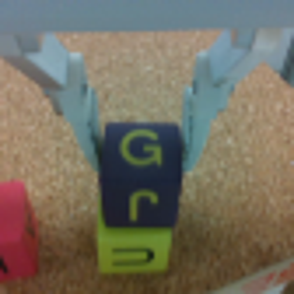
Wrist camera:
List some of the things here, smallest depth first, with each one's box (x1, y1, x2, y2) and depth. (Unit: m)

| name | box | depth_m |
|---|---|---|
| red letter block | [0, 182, 38, 280] | 0.171 |
| yellow-green letter block | [98, 206, 172, 273] | 0.179 |

